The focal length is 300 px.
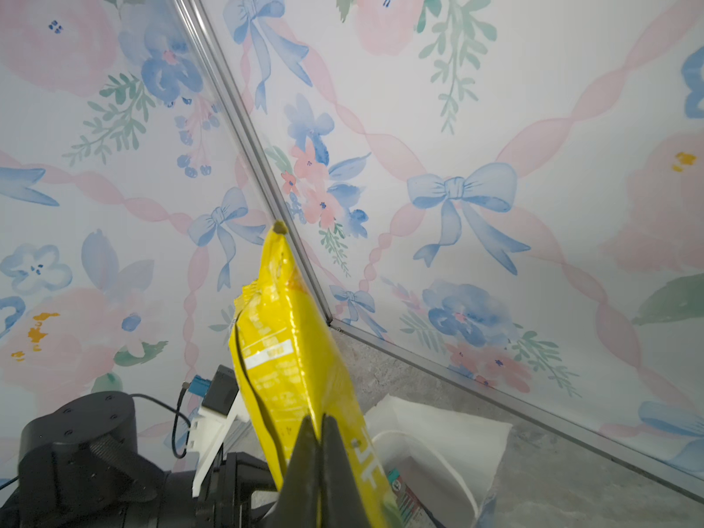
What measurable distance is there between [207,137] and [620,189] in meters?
0.610

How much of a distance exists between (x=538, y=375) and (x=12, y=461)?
0.826 meters

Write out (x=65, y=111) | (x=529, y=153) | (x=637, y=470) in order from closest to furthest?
1. (x=529, y=153)
2. (x=65, y=111)
3. (x=637, y=470)

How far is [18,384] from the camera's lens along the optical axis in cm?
38.0

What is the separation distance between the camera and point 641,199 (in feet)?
1.038

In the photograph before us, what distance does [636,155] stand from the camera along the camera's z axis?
0.988 ft

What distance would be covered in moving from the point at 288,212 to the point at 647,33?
579 mm

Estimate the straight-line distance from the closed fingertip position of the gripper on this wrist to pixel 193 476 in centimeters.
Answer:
24.3

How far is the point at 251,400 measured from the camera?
10.3 centimetres

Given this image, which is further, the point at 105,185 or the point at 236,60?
the point at 236,60

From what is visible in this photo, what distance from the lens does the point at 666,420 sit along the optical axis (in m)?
0.429

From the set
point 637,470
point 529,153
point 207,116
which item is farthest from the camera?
point 207,116

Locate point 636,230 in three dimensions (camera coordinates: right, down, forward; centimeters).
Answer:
(28.3, -3.2, 33.3)

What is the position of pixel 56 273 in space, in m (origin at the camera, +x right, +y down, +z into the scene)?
(-0.441, 0.014, 0.395)

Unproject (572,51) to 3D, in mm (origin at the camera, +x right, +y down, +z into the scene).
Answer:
(192, -176, 286)

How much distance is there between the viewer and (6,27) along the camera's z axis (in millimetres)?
330

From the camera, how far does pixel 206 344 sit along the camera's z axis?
23.90 inches

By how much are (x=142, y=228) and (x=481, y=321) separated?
601mm

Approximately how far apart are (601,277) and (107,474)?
0.517 m

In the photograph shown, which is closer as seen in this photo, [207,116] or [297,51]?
[297,51]

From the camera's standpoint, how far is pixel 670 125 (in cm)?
27.9

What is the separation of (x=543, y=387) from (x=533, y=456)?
99 mm

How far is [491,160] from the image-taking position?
0.374 meters

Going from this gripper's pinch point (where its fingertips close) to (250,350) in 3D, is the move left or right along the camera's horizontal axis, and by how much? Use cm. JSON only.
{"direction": "left", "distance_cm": 2.5}

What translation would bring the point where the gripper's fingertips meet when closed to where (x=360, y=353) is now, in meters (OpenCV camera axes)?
(0.026, 0.152, 0.628)

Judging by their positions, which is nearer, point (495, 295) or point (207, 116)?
point (495, 295)

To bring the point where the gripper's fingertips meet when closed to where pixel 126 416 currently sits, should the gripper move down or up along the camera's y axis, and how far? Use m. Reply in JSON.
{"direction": "down", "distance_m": 0.060}
